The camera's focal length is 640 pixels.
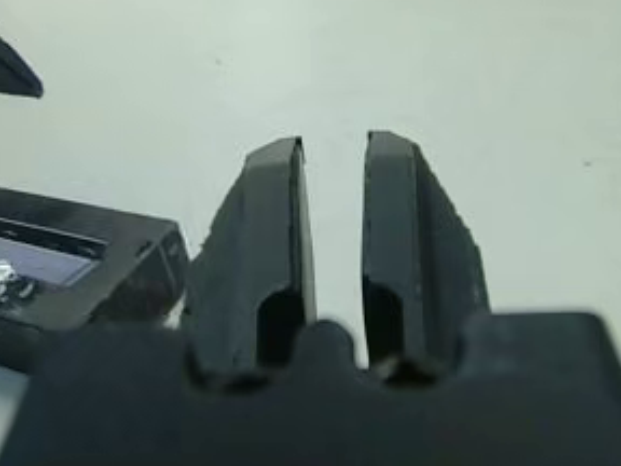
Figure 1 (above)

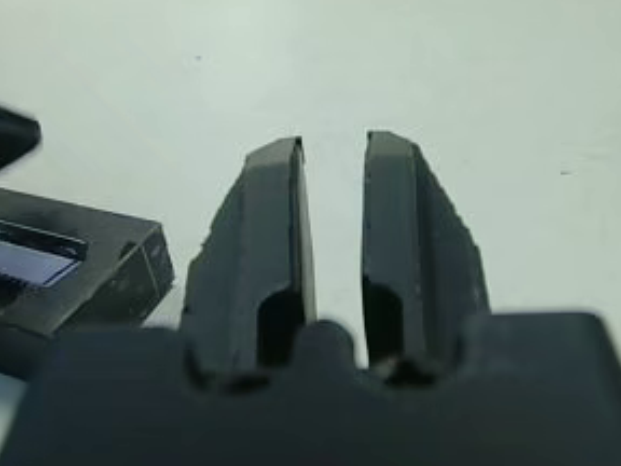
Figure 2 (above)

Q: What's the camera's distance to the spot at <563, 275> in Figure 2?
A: 22.0 centimeters
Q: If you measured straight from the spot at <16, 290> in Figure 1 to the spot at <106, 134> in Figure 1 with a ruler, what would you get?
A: 14.3 centimeters
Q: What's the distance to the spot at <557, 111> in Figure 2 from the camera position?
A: 31.2 centimeters
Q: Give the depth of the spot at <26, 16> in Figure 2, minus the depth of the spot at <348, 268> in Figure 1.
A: 26.4 centimeters
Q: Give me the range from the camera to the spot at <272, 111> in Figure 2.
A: 33.4 centimeters
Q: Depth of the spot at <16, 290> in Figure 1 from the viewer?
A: 20.8 centimeters
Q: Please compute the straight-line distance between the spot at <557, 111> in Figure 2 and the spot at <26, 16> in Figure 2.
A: 40.1 centimeters
